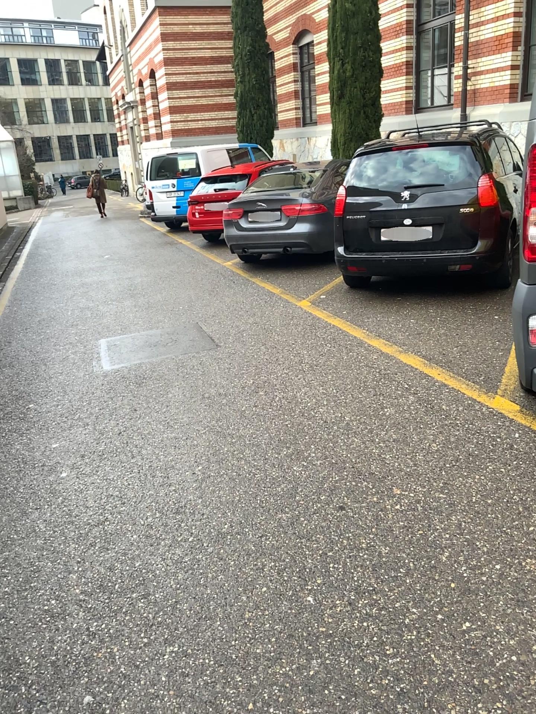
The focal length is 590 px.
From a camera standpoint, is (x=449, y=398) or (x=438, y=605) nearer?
(x=438, y=605)

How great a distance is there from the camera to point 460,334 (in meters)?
4.80

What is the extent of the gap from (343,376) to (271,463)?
125cm

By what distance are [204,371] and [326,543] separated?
7.83 feet

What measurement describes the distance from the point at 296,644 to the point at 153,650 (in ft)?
1.59

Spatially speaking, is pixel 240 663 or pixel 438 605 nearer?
pixel 240 663

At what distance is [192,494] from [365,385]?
1584 mm

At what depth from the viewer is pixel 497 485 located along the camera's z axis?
2746 mm

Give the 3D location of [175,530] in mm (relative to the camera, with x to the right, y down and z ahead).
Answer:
(-409, 815, 2674)

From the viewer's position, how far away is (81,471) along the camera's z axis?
331 cm

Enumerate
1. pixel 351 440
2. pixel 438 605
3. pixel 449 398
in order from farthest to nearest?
1. pixel 449 398
2. pixel 351 440
3. pixel 438 605

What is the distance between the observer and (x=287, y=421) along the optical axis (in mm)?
3652

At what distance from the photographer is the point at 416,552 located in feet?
7.77

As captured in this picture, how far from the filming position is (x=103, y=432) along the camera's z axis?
12.3ft

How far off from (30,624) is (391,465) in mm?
1767

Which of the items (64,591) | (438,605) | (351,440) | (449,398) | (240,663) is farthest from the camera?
(449,398)

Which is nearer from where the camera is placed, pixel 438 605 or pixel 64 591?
pixel 438 605

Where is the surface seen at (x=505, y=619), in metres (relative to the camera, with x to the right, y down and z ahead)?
(0.81, 0.91, 2.01)

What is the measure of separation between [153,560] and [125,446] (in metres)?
1.16

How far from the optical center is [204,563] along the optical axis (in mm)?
2430

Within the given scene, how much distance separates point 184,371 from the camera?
4.70 m

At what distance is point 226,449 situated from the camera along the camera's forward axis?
11.1 feet

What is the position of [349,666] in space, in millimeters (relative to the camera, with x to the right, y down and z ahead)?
(261, 1007, 1883)
